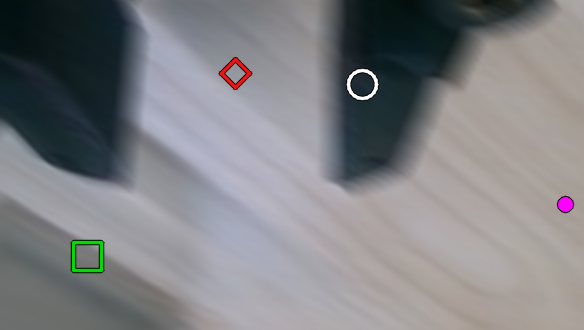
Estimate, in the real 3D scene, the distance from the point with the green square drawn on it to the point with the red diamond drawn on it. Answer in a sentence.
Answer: A string stretched from the point with the green square drawn on it to the point with the red diamond drawn on it would measure 0.048 m.
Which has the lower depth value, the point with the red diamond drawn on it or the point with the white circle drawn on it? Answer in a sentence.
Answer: Between the point with the red diamond drawn on it and the point with the white circle drawn on it, the one more in the foreground is the point with the white circle drawn on it.
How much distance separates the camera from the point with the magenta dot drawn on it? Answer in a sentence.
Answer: In this image, the depth of the point with the magenta dot drawn on it is roughly 0.153 m.
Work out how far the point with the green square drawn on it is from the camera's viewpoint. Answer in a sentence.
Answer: The range from the camera to the point with the green square drawn on it is 0.144 m.
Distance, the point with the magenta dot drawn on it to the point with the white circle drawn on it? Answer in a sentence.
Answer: The point with the magenta dot drawn on it and the point with the white circle drawn on it sit about 0.091 m from each other.
